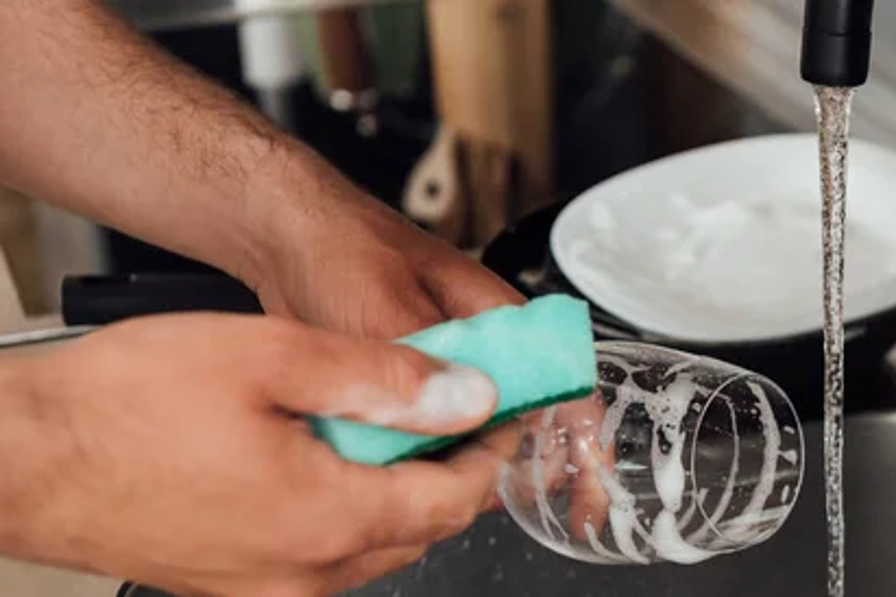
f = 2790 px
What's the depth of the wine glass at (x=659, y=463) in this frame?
About 1.071 m.
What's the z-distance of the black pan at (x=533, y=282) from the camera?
About 1.371 m.
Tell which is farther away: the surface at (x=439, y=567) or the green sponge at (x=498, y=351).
The surface at (x=439, y=567).
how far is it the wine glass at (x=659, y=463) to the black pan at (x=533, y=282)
About 0.317 m.
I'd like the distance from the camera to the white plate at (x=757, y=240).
About 1.414 m.
